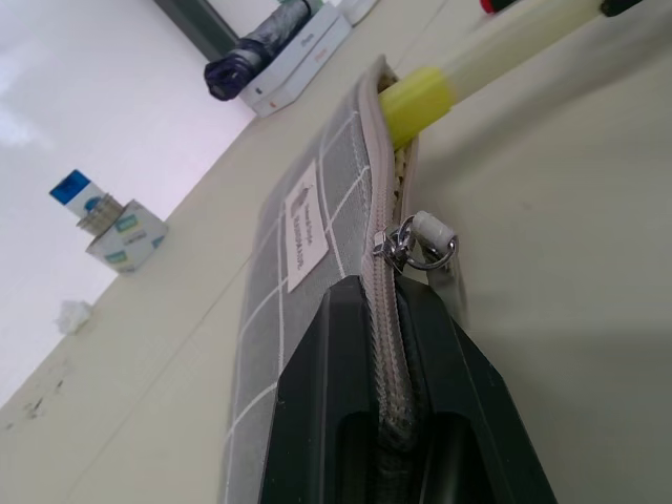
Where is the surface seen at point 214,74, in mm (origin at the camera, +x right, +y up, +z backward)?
(-154, 233, -538)

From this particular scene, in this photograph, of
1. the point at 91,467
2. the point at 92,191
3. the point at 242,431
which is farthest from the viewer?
the point at 92,191

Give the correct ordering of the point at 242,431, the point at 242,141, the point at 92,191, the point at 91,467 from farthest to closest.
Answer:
the point at 242,141 → the point at 92,191 → the point at 91,467 → the point at 242,431

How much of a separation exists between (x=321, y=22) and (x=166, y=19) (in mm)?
272

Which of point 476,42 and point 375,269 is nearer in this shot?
point 375,269

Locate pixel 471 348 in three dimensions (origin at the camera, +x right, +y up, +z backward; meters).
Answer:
(0.023, -0.015, -0.068)

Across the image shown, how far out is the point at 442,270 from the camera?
107 millimetres

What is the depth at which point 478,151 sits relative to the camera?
19.1 cm

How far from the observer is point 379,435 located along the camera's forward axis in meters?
0.06

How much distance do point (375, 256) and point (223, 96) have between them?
1.765 ft

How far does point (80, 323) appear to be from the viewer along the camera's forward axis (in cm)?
56.4

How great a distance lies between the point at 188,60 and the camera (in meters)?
0.71

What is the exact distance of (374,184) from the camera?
12.4 centimetres

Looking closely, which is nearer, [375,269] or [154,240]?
[375,269]

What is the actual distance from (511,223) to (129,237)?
51.4 cm

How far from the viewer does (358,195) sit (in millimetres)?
134

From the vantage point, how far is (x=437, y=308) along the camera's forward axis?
0.07 m

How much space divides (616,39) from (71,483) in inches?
15.49

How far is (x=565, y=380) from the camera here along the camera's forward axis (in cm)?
10.2

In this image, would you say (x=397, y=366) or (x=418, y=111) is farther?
(x=418, y=111)

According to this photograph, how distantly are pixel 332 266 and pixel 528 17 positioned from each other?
0.424ft

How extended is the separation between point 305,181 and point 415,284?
110 mm

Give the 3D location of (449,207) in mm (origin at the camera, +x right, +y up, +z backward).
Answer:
(50, 20, -180)
